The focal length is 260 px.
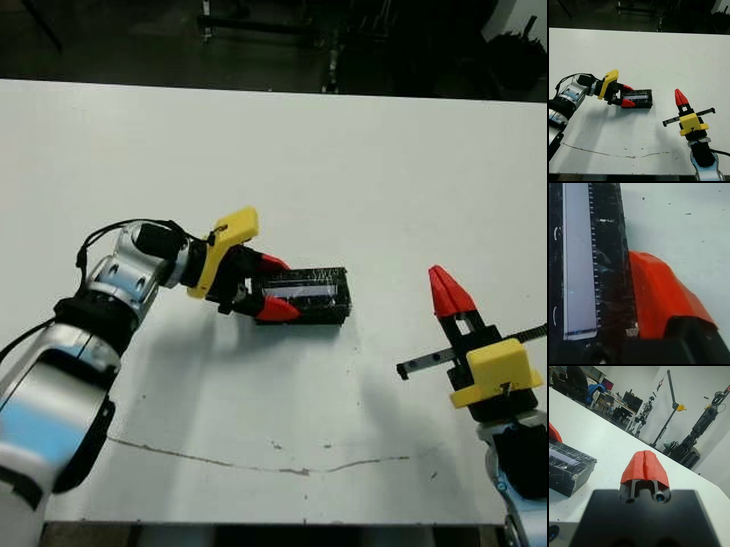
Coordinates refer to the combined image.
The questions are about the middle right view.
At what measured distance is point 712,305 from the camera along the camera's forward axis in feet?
0.542

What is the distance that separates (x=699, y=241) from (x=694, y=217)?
0.021m

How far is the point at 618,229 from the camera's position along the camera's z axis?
0.409 feet

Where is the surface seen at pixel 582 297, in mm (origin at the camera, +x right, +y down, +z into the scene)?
(-23, 10, 103)

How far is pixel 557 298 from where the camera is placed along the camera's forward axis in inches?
3.89

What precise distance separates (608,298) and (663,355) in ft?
0.164

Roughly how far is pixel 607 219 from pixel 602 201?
0.44 inches

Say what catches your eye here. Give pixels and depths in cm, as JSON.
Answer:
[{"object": "lid", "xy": [565, 230], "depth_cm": 11.4}]

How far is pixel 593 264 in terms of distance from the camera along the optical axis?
0.365 feet

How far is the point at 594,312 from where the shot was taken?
0.333ft

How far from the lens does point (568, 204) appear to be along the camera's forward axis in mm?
122

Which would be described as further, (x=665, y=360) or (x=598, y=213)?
(x=598, y=213)

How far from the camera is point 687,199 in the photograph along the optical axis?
0.210 m

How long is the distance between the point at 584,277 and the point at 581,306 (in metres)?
0.014

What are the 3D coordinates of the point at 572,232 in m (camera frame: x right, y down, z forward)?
(-0.030, -0.019, 0.115)

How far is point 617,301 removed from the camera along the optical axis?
0.352 ft
